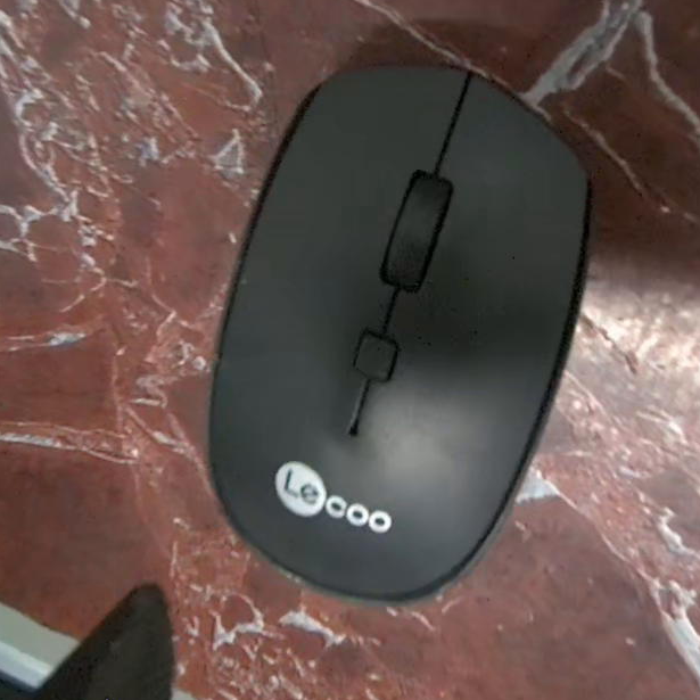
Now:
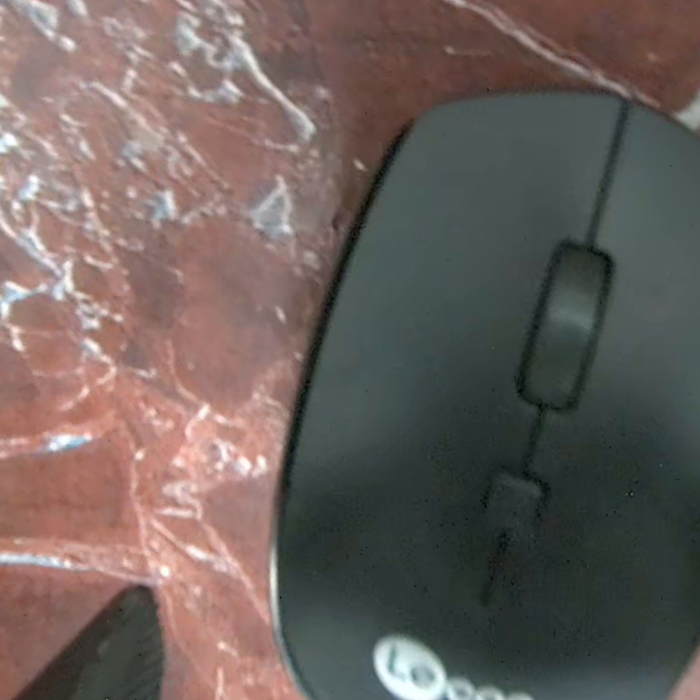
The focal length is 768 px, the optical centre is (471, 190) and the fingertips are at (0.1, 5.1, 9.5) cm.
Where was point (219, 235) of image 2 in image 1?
[189, 173]
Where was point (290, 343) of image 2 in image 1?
[235, 257]
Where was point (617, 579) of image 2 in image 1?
[451, 421]
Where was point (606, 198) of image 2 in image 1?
[449, 142]
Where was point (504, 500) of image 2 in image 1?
[368, 355]
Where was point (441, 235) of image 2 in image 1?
[334, 164]
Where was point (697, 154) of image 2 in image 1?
[521, 116]
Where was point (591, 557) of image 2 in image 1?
[431, 402]
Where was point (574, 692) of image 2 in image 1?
[420, 510]
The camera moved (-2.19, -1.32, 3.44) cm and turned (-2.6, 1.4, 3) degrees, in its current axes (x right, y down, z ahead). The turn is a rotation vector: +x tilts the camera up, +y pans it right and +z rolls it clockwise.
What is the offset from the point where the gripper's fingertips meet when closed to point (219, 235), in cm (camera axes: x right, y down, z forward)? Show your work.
Match in image 1: (189, 173)
Lens distortion: small
With the camera's turn undone = (189, 173) rotated by (2.6, -1.4, -3) degrees = (166, 153)
Disparity in y = 153 − 235 = -82 px
Pixels from centre = 153 − 190 = -37 px
Depth = (focal length × move down − pixels from centre × move ahead) / disparity = (768 × (-1.32) − (-37) × 3.44) / (-82) = (-1013.76 − (-127.28)) / (-82) = -886.48 / (-82) = 10.8 cm
Right of the camera = (x − centre x) × depth / focal length = (219 − 471) × 10.8 / 768 = -3.5 cm
Down from the camera = (y − centre y) × depth / focal length = (235 − 190) × 10.8 / 768 = 0.6 cm
Offset = (right, down, depth) − fingertips = (-3.5, 0.6, 10.8) − (0.1, 5.1, 9.5) = (-3.6, -4.5, 1.3) cm
Between the fingers? no
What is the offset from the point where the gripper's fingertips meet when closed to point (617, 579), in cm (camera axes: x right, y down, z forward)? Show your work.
Match in image 1: (451, 421)
Lens distortion: small
With the camera's turn undone = (451, 421) rotated by (2.6, -1.4, -3) degrees = (444, 385)
Disparity in y = 385 − 579 = -194 px
Pixels from centre = 385 − 190 = 195 px
Depth = (focal length × move down − pixels from centre × move ahead) / disparity = (768 × (-1.32) − 195 × 3.44) / (-194) = (-1013.76 − 670.8) / (-194) = -1684.56 / (-194) = 8.7 cm
Right of the camera ≈ 1.7 cm
Down from the camera ≈ 4.1 cm
Offset = (right, down, depth) − fingertips = (1.7, 4.1, 8.7) − (0.1, 5.1, 9.5) = (1.6, -1.0, -0.8) cm
Between the fingers? maybe
